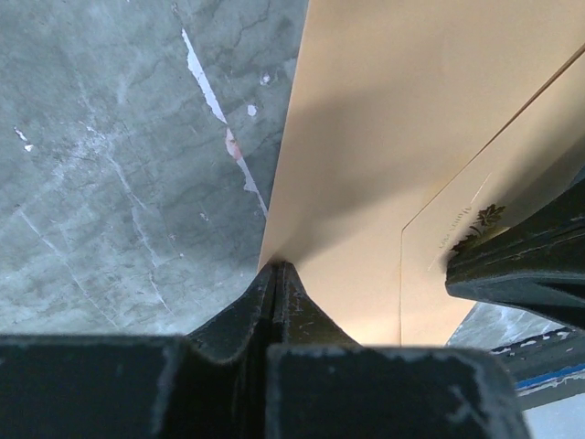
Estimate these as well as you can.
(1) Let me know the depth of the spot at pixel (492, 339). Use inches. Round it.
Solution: 9 inches.
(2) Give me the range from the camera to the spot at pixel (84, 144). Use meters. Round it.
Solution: 0.11 meters.
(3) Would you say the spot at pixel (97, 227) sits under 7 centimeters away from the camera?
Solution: No.
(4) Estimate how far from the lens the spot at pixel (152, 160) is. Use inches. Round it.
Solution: 4 inches.
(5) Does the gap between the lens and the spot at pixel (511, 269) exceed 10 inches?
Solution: No.
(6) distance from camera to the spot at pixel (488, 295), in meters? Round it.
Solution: 0.15 meters.
